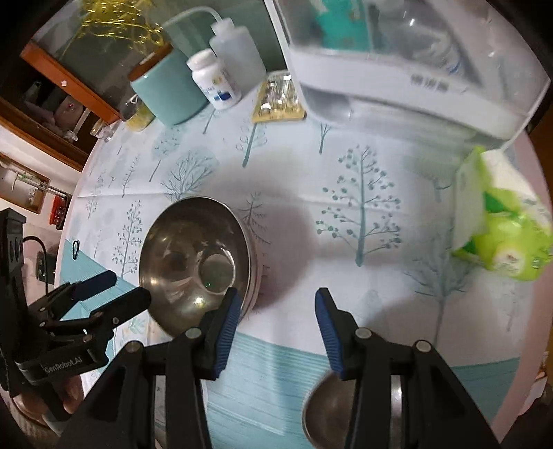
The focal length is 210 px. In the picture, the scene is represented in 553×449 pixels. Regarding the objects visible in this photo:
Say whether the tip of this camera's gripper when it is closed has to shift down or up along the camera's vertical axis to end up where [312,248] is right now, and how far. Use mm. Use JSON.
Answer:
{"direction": "up", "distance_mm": 27}

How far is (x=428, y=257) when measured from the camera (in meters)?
0.161

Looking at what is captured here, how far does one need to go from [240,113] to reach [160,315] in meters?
0.278

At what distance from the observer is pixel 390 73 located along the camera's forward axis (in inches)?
4.08

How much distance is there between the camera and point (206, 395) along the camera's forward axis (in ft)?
0.608

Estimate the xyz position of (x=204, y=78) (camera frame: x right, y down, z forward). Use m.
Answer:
(-0.099, -0.219, 0.216)

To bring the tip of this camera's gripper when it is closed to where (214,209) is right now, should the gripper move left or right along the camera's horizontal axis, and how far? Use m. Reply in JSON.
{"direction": "left", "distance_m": 0.049}

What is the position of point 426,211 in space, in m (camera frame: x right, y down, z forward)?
(0.147, -0.026, 0.170)

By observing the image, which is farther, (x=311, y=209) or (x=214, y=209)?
(x=311, y=209)

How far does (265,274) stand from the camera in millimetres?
201

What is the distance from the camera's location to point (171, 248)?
0.169 metres

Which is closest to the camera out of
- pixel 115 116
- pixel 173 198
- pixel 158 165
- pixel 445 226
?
pixel 445 226

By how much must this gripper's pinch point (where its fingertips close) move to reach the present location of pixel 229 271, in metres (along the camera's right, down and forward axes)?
(-0.042, -0.008, 0.046)

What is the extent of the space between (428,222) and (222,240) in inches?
7.58

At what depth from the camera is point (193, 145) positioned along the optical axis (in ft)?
0.905

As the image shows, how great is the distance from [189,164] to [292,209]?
0.167 meters

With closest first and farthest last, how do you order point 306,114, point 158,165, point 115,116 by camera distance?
1. point 306,114
2. point 158,165
3. point 115,116

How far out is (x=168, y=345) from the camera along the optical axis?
0.218 feet

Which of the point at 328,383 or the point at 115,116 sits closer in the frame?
the point at 328,383

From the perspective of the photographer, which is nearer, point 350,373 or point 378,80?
point 350,373

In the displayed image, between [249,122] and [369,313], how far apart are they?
27.1cm

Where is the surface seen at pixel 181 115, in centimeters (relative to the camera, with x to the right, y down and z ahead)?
(-16.1, -20.6, 28.6)

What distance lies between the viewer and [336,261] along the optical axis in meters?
0.186

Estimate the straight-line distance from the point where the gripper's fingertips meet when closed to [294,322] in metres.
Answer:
0.069

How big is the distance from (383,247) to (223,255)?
14.3 centimetres

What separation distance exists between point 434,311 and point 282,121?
27.5 centimetres

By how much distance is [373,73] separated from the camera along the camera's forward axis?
0.363ft
